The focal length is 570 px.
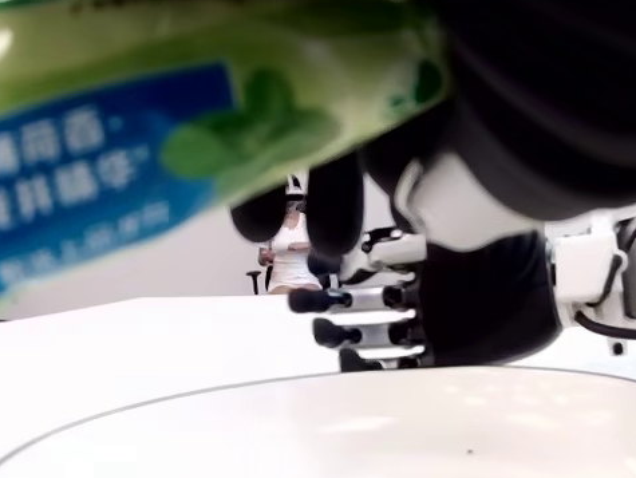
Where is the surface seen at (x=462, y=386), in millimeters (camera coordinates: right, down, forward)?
(48, 49, 178)

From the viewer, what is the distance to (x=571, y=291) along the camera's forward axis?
0.620 feet

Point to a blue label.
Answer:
[118, 161]

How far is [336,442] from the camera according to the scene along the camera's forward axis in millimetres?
173

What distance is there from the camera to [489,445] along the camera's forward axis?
0.162 metres

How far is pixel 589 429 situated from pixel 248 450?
4.11 inches

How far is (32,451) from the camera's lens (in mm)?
119

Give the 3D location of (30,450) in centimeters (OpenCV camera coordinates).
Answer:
(-7.3, 5.4, 11.9)

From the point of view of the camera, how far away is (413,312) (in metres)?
0.239

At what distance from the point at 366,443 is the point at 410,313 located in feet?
0.259

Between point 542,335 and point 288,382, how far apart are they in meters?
0.105

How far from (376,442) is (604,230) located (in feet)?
0.358

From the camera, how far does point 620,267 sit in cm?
17.6

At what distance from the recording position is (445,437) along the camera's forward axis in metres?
0.170

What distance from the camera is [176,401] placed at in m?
0.171
